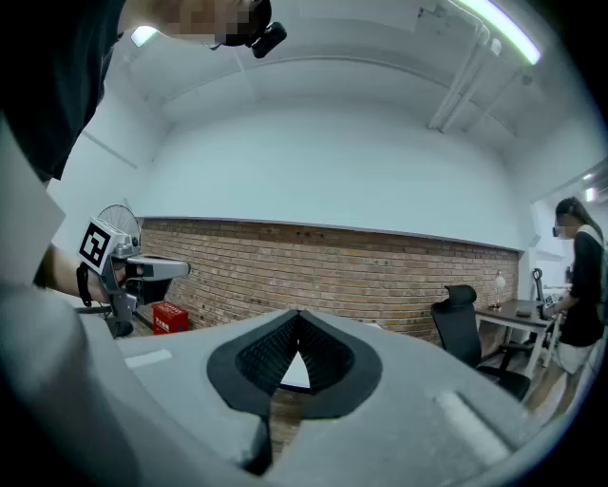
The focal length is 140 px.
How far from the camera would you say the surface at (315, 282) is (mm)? about 1063 millimeters
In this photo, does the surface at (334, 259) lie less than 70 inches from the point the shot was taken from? yes
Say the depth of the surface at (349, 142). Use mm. about 1189 millimeters
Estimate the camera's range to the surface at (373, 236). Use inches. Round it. about 43 inches
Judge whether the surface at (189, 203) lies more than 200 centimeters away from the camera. no
